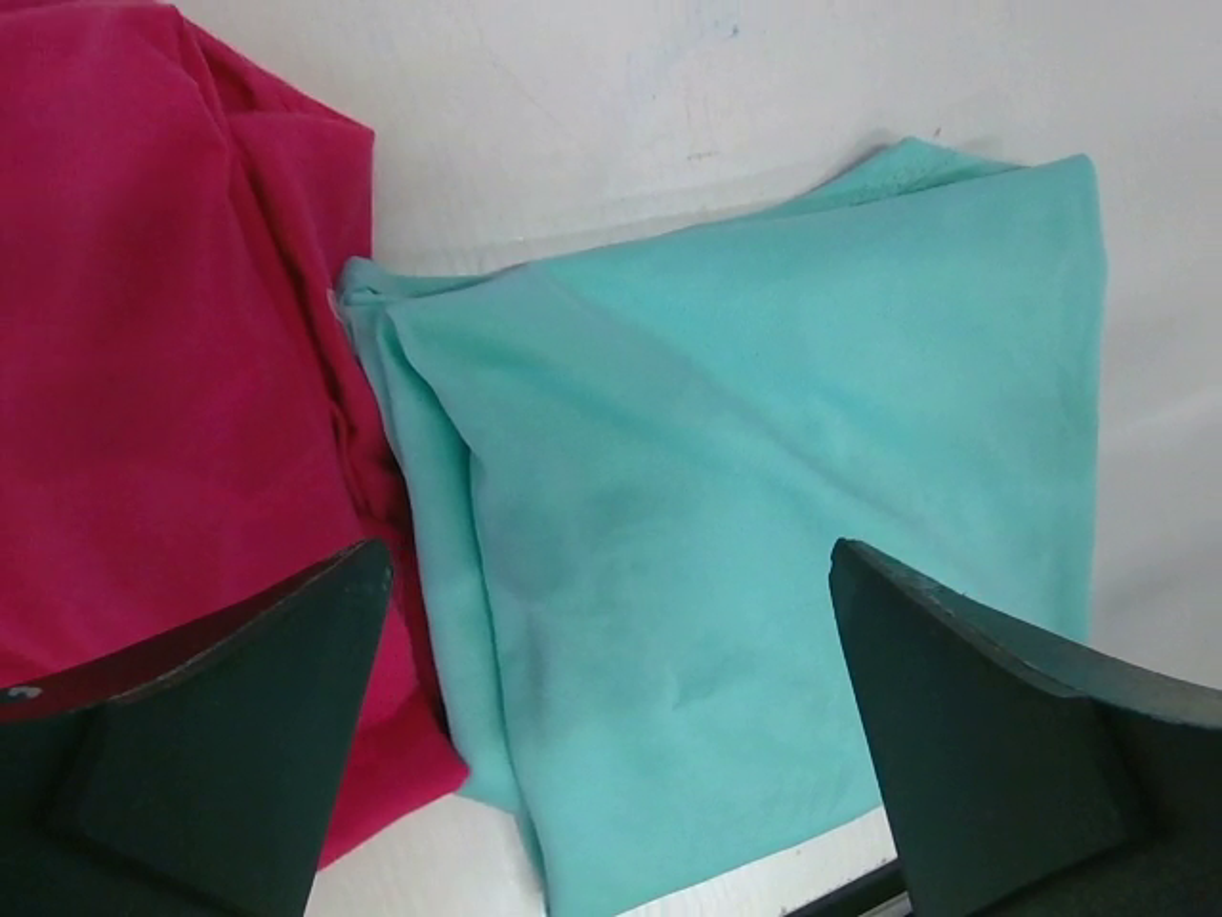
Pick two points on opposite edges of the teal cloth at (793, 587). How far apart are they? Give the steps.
True size ≈ 19.6 cm
Edges: (714, 224), (845, 820)
Size in pixels = √((845 - 714)² + (820 - 224)²) = 610 px
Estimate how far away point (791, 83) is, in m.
0.23
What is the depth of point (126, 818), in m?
0.07
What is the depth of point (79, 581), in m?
0.17
